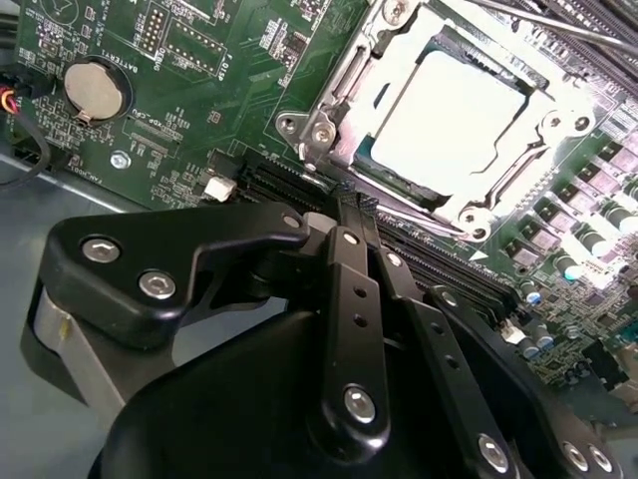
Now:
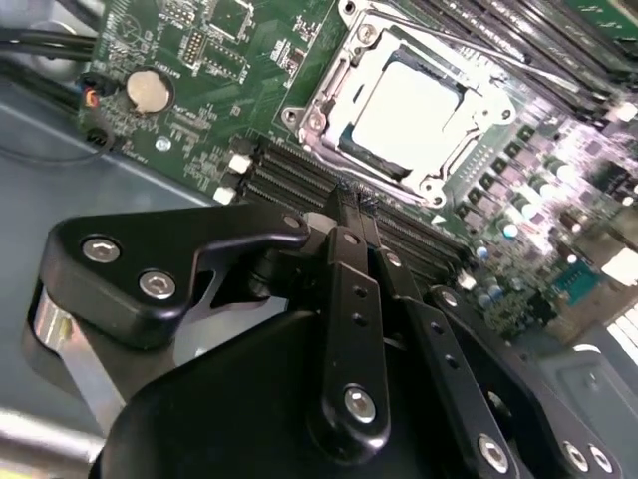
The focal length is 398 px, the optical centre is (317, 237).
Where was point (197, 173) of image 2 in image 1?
[168, 196]
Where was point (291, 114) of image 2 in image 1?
[289, 122]
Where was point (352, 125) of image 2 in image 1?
[371, 137]
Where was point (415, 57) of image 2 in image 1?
[462, 44]
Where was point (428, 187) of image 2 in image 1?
[469, 217]
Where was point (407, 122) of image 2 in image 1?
[447, 134]
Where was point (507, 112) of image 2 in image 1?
[583, 120]
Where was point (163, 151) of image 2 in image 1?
[122, 169]
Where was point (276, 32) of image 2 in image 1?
[267, 8]
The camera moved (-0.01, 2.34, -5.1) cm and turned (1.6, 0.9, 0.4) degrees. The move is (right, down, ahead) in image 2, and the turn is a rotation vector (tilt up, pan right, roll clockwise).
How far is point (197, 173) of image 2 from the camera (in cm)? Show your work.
Same point in image 1: (168, 196)
Lens distortion: small
With the camera's turn undone = (168, 196) rotated by (-1.6, -0.9, -0.4) degrees = (161, 208)
Parallax in x = 161 - 197 = -36 px
Pixels from centre = 161 - 317 = -156 px
Depth = (focal length * move right - pixels from centre * move ahead) / parallax = (398 * (-0.01) - (-156) * (-5.1)) / (-36) = (-3.98 - 795.6) / (-36) = -799.58 / (-36) = 22.2 cm
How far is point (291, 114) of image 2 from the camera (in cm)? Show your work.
Same point in image 1: (289, 122)
Lens distortion: small
With the camera's turn undone = (289, 122) rotated by (-1.6, -0.9, -0.4) degrees = (282, 134)
Parallax in y = 134 - 114 = 20 px
Pixels from centre = 134 - 237 = -103 px
Depth = (focal length * move down - pixels from centre * move ahead) / parallax = (398 * 2.34 - (-103) * (-5.1)) / 20 = (931.32 - 525.3) / 20 = 406.02 / 20 = 20.3 cm
